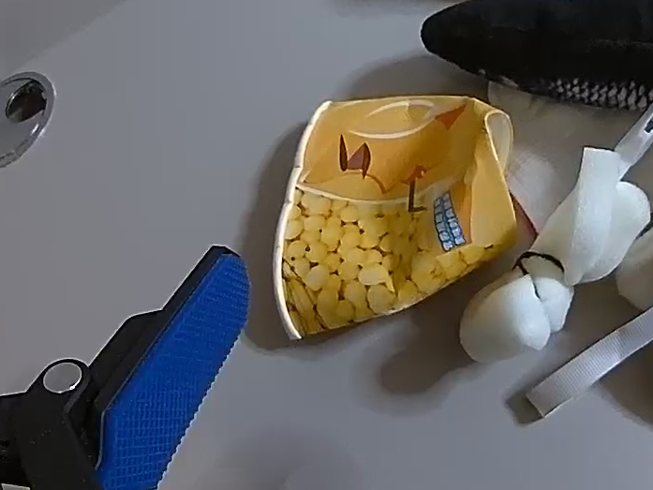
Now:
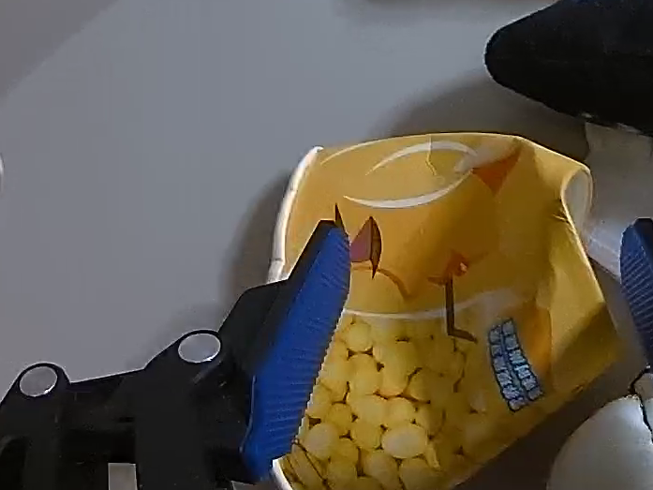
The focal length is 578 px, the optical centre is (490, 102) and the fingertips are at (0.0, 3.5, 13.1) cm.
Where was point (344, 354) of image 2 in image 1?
[338, 224]
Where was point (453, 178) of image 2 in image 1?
[422, 122]
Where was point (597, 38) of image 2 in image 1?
[488, 19]
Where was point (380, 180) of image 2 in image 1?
[373, 122]
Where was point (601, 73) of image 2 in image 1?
[488, 41]
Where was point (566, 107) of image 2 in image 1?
[471, 67]
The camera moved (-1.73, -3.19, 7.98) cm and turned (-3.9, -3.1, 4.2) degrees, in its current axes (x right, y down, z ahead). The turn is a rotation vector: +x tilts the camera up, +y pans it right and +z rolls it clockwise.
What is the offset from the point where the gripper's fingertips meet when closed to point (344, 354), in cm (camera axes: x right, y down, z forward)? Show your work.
Match in image 1: (338, 224)
Lens distortion: too large to triangulate
Depth: about 11.6 cm
Right of the camera: about -3.2 cm
Down from the camera: about 5.6 cm
From the fingertips = (right, down, depth) - fingertips = (-3.2, 5.6, 11.6) - (0.0, 3.5, 13.1) = (-3.2, 2.1, -1.5) cm
Would closing now pinch that exact spot? maybe
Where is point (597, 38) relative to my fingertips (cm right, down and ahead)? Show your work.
Match in image 1: (488, 19)
Lens distortion: small
Without the rotation = (488, 19) rotated by (3.9, 3.1, -4.2) degrees = (512, -22)
Shift in x = 512 - 597 = -85 px
Pixels from centre = 512 - 490 = 22 px
Depth = (focal length * move right - pixels from centre * move ahead) / shift = (578 * (-1.73) - 22 * 7.98) / (-85) = (-999.94 - 175.56) / (-85) = -1175.5 / (-85) = 13.8 cm
Right of the camera = (x - centre x) * depth / focal length = (597 - 490) * 13.8 / 578 = 2.6 cm
Down from the camera = (y - centre y) * depth / focal length = (38 - 102) * 13.8 / 578 = -1.5 cm
From the fingertips = (right, down, depth) - fingertips = (2.6, -1.5, 13.8) - (0.0, 3.5, 13.1) = (2.6, -5.0, 0.7) cm
Would closing now pinch that exact spot? no
